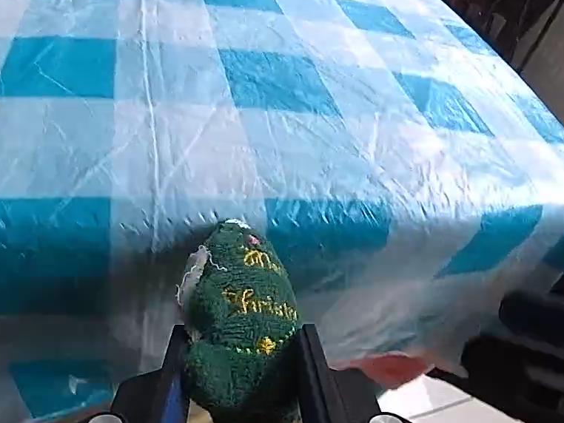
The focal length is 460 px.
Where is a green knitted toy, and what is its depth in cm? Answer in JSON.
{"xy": [237, 293], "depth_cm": 11.9}
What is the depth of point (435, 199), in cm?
18.8
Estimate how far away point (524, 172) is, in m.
0.226
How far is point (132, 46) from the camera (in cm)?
21.2
